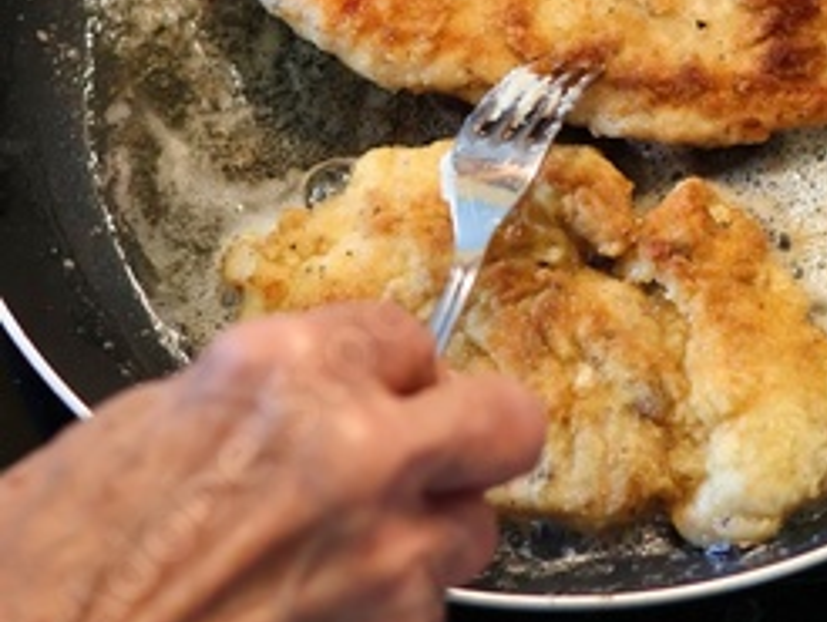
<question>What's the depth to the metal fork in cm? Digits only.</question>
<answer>56.1</answer>
